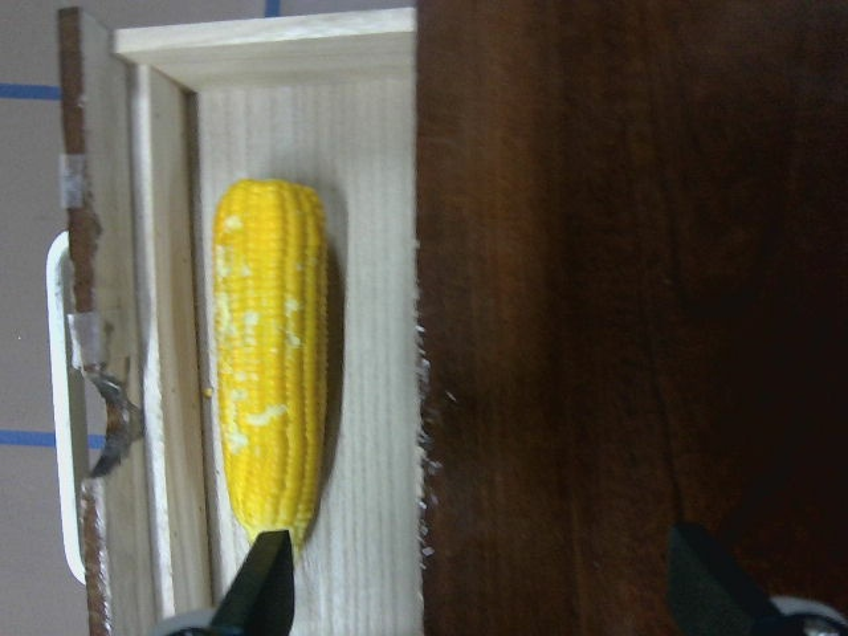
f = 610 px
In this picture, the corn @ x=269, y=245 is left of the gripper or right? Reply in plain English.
Left, I think.
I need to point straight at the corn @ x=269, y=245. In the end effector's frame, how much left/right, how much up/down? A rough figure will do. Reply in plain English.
It's 3 in left and 3 in up.
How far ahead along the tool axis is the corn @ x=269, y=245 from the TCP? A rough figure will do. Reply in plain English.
4 in forward.
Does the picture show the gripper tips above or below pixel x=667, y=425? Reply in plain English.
The gripper tips appear below pixel x=667, y=425 in the picture.
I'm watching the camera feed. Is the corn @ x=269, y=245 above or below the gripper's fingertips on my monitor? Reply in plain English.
The corn @ x=269, y=245 appears above the gripper's fingertips in the photo.
